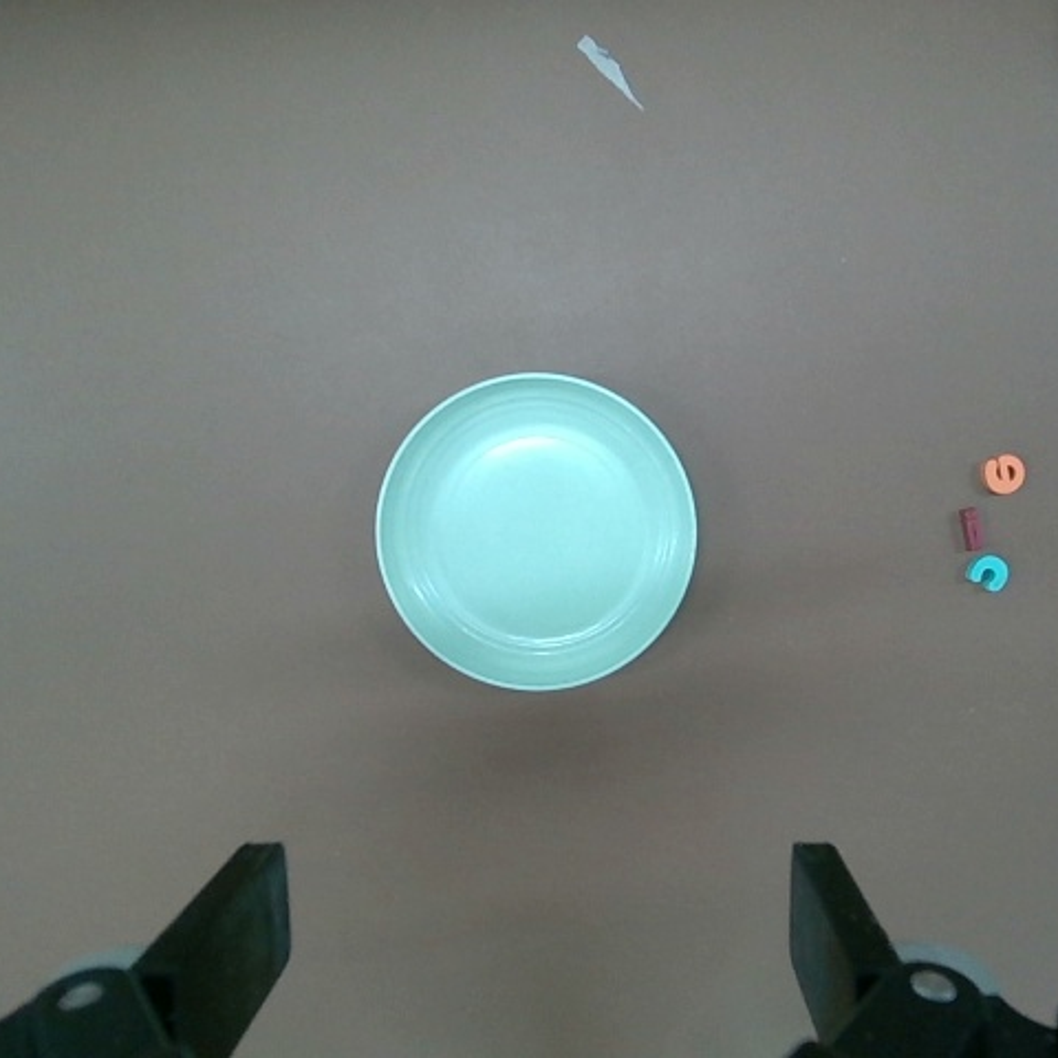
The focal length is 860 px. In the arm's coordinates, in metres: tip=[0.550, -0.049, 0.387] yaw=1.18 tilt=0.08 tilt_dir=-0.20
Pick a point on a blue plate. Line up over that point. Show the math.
Blue plate: pixel (536, 512)
Spot straight below the gripper: (570, 536)
Offset right in the picture ≈ -0.021 m
Offset up in the picture ≈ 0.016 m
Picture right, in the arm's axes = (cos(yaw), sin(yaw)) = (cos(1.18), sin(1.18)) = (0.381, 0.925)
Picture up, in the arm's axes = (-sin(yaw), cos(yaw)) = (-0.925, 0.381)
Move = offset right × picture right + offset up × picture up = -0.021 × (0.381, 0.925) + 0.016 × (-0.925, 0.381) = (-0.023, -0.013) m
Target = tip + move = (0.550, -0.049) + (-0.023, -0.013) = (0.527, -0.062) m
Length of the move = √((-0.023)² + (-0.013)²) = 0.026 m
Lined up already (within 0.02 m)? 0.026 ≥ 0.02, so no
